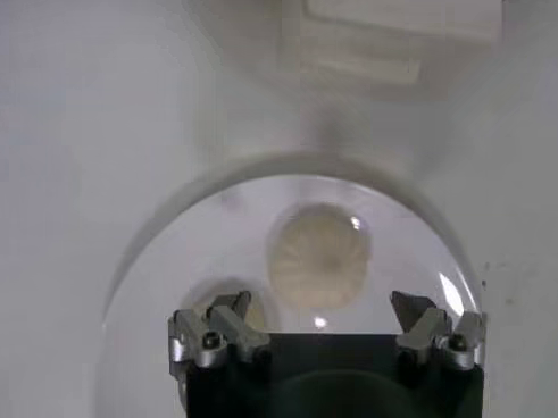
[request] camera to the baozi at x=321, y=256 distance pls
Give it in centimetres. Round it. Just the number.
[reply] 31
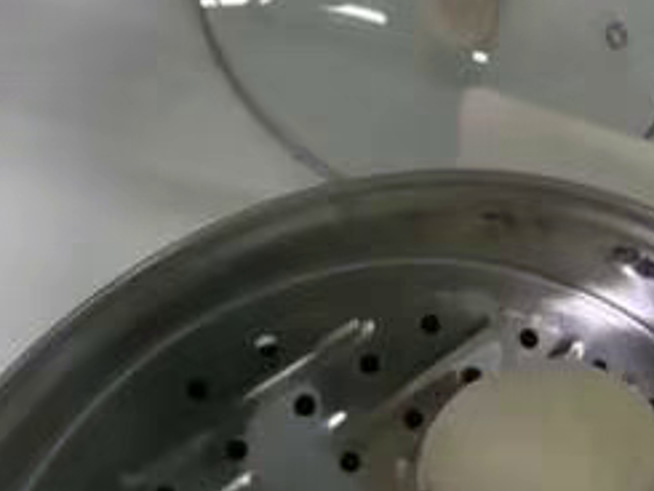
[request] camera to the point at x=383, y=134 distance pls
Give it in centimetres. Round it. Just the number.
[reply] 47
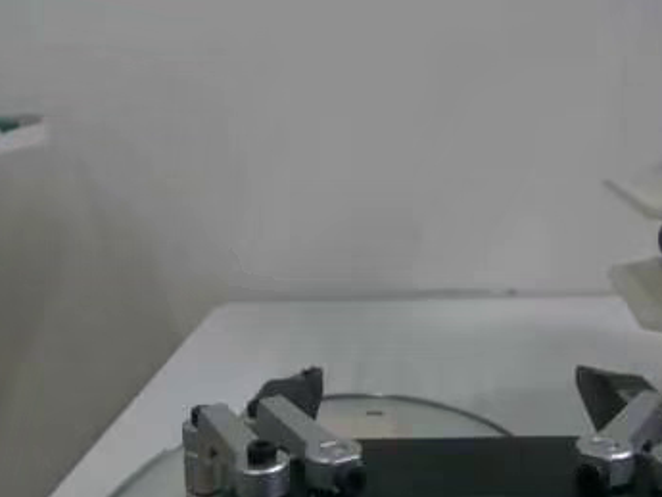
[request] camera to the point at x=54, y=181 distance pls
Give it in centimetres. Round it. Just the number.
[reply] 74
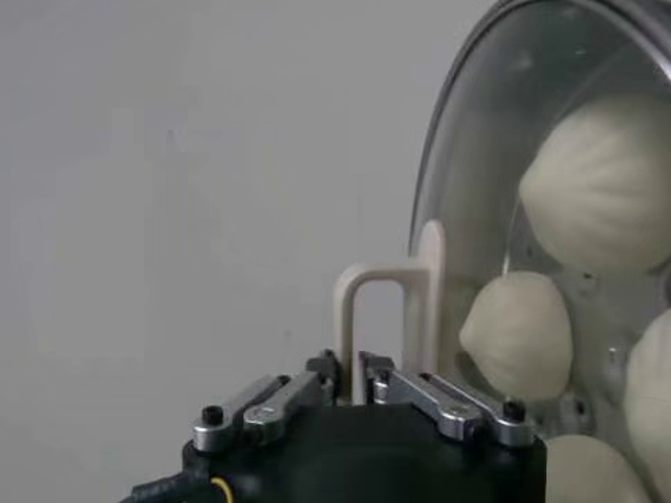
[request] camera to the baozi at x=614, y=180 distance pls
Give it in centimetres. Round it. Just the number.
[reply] 18
